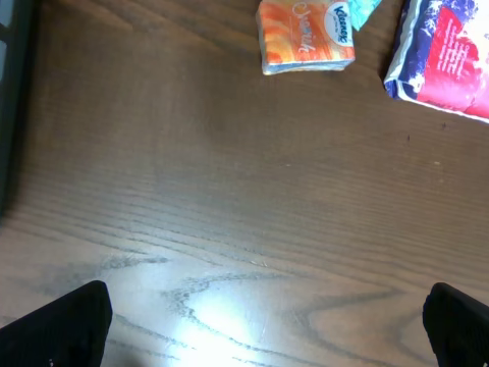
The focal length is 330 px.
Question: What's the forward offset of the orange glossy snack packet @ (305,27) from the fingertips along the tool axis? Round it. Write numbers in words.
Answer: Eight inches

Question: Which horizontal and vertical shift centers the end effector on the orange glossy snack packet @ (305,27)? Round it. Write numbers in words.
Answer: One inch right / three inches up

